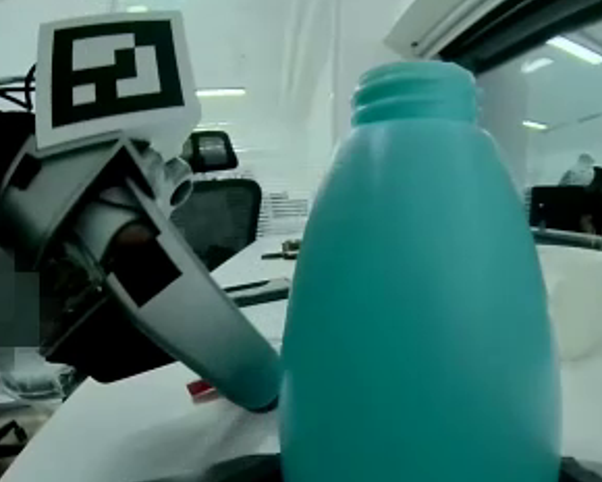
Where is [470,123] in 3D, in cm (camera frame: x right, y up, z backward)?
(3.5, 2.8, -6.2)

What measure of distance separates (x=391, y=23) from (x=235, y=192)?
46.72 inches

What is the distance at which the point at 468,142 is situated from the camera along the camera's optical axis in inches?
2.28

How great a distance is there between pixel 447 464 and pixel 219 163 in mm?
1484

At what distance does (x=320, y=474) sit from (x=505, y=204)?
66 mm

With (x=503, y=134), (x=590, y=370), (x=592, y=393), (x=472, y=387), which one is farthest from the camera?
(x=503, y=134)

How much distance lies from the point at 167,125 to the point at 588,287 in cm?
24.6

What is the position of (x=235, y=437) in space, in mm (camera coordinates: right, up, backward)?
(-43, -104, -160)

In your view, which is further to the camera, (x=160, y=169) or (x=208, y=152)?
(x=208, y=152)

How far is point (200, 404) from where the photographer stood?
201mm

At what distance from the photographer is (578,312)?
148 millimetres

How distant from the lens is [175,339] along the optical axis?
123 mm

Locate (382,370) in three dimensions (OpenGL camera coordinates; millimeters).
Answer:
(13, -22, -48)

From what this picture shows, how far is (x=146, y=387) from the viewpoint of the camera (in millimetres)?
233

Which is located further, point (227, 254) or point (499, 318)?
point (227, 254)

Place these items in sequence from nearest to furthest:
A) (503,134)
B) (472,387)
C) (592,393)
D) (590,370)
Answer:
1. (472,387)
2. (592,393)
3. (590,370)
4. (503,134)

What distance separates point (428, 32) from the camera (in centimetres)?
136.0

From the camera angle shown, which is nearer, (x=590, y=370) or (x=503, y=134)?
(x=590, y=370)

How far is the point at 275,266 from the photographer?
0.689 m

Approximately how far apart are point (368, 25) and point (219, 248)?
133.3 cm

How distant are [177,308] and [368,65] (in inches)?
69.93

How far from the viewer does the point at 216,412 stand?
0.617ft

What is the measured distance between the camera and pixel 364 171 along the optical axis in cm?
6.2
